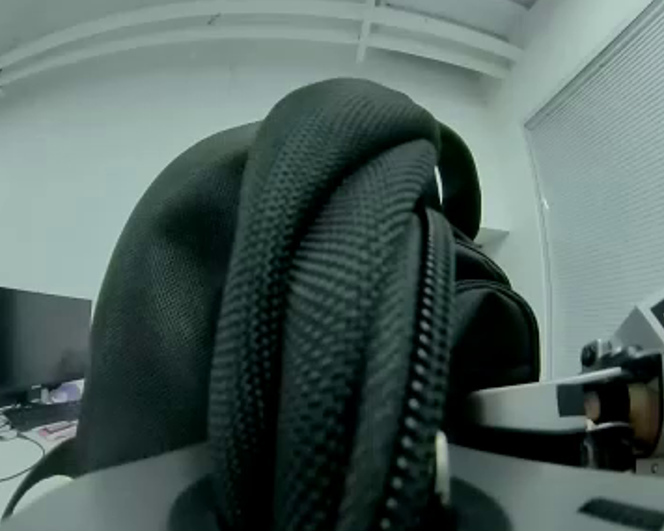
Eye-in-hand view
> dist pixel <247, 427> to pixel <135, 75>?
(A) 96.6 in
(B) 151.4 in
(A)
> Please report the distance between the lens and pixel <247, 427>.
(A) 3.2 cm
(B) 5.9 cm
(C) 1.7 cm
(B)
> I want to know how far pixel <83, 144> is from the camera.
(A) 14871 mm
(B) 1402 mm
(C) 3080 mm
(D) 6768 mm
(B)
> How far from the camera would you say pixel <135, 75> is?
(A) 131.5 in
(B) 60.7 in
(B)
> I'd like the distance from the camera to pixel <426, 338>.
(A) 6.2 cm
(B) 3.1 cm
(A)
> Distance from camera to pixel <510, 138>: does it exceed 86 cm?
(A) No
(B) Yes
(B)
